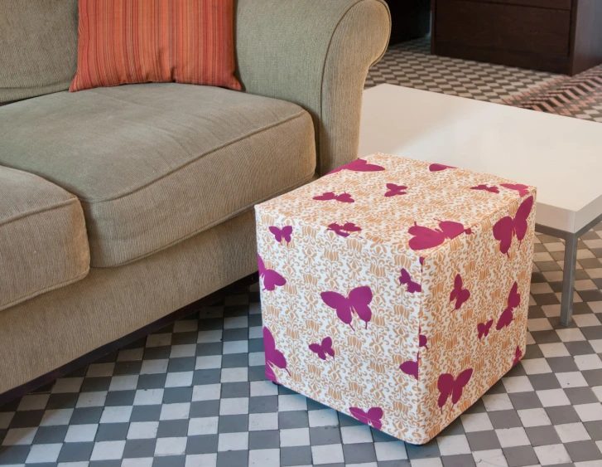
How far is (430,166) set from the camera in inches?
61.9

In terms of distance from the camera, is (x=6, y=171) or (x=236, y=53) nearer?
(x=6, y=171)

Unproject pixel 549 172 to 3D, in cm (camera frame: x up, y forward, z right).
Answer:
(14, 180, 58)

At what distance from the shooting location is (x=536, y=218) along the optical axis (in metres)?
1.64

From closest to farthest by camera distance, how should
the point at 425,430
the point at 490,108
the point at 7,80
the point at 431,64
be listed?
the point at 425,430, the point at 7,80, the point at 490,108, the point at 431,64

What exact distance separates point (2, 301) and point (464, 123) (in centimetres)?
137

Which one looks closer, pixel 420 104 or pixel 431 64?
pixel 420 104

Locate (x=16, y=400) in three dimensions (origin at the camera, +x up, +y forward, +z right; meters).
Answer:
(-0.34, 1.59, -0.59)

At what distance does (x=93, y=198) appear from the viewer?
4.64 ft

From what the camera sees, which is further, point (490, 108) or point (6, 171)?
point (490, 108)

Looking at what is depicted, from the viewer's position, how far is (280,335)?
149 cm

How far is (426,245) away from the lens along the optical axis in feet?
4.06

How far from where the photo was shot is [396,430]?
137 cm

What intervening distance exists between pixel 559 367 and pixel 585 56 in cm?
252

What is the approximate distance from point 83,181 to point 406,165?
0.64m

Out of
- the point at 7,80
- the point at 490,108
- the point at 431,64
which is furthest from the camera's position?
the point at 431,64

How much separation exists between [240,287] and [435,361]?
669mm

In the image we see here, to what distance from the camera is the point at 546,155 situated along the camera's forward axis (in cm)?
191

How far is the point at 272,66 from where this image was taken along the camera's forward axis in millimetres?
1872

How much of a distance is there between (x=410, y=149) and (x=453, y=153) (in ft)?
0.38

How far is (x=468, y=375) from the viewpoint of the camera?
4.64 feet

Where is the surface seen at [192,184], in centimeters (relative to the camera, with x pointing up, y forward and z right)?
(10, 154, -22)

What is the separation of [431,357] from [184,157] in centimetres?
63
